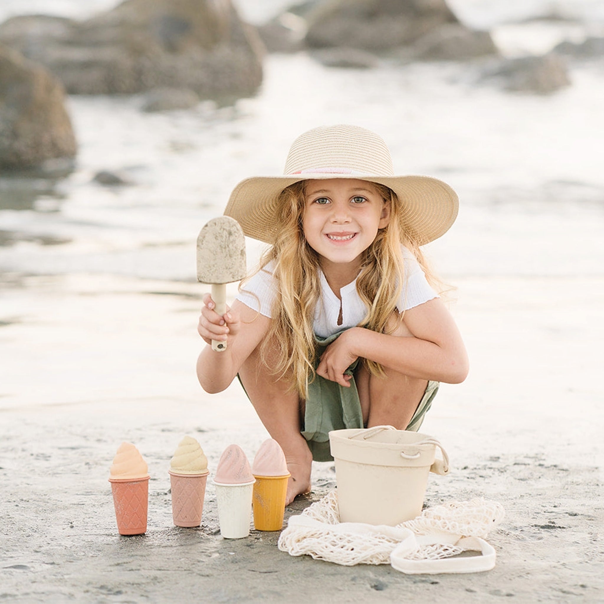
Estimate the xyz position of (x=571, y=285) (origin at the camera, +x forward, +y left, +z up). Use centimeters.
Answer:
(613, -172, 11)

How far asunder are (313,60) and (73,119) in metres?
12.3

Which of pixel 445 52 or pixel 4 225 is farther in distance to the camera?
pixel 445 52

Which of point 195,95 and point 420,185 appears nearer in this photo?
point 420,185

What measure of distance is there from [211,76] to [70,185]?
8.88m

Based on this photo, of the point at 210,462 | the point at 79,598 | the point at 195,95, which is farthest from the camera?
the point at 195,95

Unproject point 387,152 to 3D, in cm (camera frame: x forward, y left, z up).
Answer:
(286, -26, 45)

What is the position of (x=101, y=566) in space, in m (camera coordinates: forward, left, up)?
(2.16, 0.45, -0.59)

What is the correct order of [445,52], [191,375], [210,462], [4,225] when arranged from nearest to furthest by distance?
1. [210,462]
2. [191,375]
3. [4,225]
4. [445,52]

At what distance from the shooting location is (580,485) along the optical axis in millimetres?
2836

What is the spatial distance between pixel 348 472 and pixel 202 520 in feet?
1.47

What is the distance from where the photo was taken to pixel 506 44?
30.5m

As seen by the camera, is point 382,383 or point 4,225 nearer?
point 382,383

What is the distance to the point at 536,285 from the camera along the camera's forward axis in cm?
612

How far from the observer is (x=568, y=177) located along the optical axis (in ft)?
38.0

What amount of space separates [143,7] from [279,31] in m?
12.3

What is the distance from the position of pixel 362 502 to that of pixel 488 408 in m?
1.47

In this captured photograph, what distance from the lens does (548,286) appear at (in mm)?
6121

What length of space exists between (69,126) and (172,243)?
5.92 m

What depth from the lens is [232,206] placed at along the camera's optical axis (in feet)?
9.72

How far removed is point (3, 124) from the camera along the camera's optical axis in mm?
11891

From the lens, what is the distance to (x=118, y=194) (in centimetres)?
1038

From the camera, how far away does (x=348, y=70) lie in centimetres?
2453
